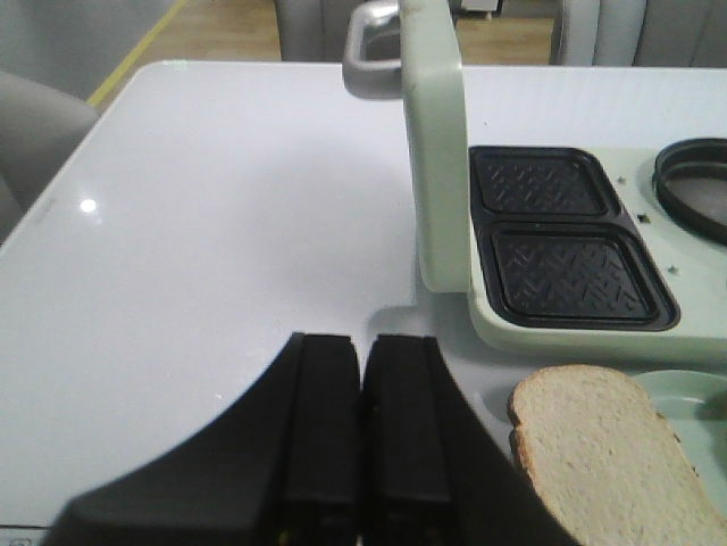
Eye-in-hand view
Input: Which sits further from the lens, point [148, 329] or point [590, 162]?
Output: point [590, 162]
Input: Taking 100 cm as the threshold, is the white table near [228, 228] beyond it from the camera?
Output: no
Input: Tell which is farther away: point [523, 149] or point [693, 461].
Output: point [523, 149]
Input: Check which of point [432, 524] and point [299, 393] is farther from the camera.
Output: point [299, 393]
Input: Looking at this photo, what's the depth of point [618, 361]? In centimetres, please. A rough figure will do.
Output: 43 cm
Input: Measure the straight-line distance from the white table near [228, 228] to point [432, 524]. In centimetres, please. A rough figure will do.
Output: 52 cm
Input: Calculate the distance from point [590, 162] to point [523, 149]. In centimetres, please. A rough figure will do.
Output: 7 cm
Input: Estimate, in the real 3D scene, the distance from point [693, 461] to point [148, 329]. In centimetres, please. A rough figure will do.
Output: 42 cm
